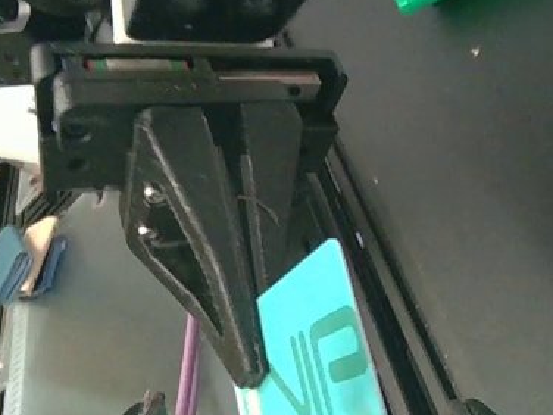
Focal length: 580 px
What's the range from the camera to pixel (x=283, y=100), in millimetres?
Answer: 178 millimetres
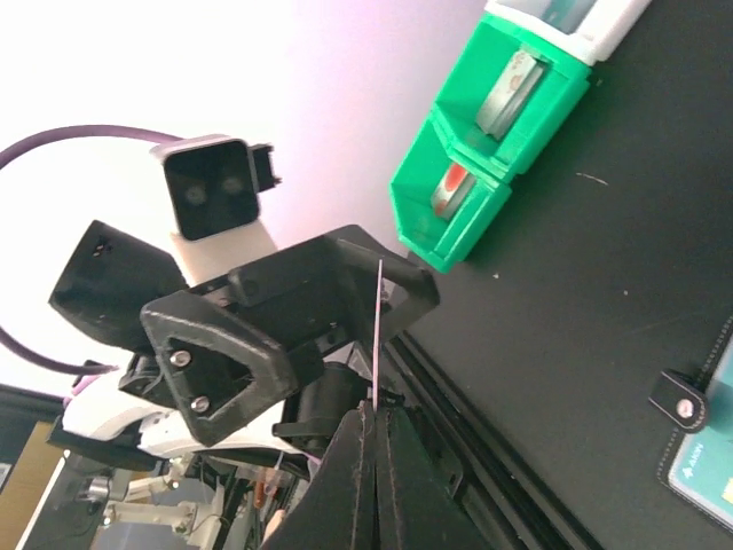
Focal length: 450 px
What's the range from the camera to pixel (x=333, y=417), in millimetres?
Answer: 409 millimetres
